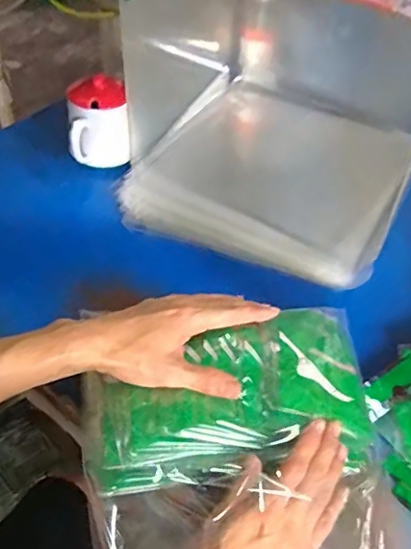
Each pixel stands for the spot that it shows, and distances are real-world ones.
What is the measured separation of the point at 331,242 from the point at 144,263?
0.251 metres

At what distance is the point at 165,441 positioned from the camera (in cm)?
42.5

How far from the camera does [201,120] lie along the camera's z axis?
34.60 inches

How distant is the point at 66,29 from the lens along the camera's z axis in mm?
2538

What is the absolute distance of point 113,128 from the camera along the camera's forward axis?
29.61 inches

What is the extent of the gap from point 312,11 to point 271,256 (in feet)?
1.268

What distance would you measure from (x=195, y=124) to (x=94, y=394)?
524 millimetres

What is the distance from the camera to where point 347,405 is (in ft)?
1.550

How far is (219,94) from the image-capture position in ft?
3.007

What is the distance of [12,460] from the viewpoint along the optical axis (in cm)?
118.1

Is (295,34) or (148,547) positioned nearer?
(148,547)

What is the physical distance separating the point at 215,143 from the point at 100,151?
0.199 meters

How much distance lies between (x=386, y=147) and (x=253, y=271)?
0.945ft

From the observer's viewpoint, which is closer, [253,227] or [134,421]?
[134,421]

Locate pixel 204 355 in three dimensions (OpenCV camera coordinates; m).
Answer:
(-0.001, 0.076, 0.483)

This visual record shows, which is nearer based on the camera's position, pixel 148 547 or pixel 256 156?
pixel 148 547

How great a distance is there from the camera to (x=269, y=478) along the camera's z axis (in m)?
0.380

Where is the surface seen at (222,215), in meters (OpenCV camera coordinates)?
(0.024, -0.075, 0.732)

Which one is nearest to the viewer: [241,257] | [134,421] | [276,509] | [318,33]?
[276,509]

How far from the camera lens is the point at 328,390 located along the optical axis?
0.468m

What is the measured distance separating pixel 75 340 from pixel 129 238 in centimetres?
31.9

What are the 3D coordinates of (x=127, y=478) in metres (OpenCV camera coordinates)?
(-0.066, 0.173, 0.435)

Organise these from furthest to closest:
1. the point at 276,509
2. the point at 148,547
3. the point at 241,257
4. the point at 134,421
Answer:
1. the point at 241,257
2. the point at 148,547
3. the point at 134,421
4. the point at 276,509
